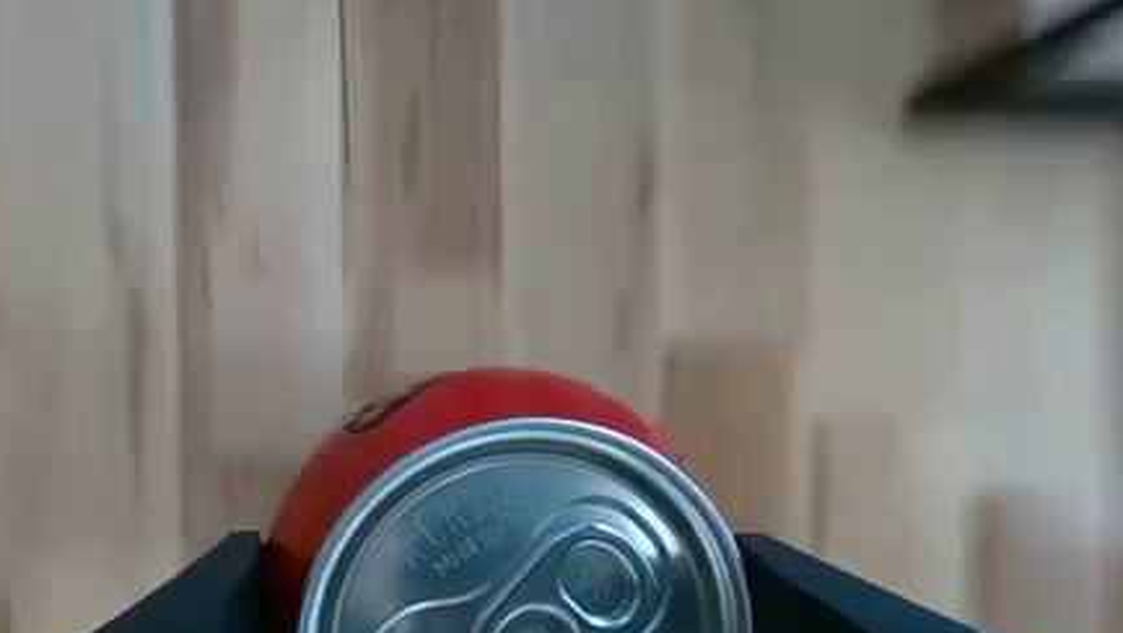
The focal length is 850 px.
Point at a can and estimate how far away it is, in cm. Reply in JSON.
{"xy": [509, 592], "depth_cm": 9.2}
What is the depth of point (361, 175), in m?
0.230
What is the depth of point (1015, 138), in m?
0.243
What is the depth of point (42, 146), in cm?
22.3
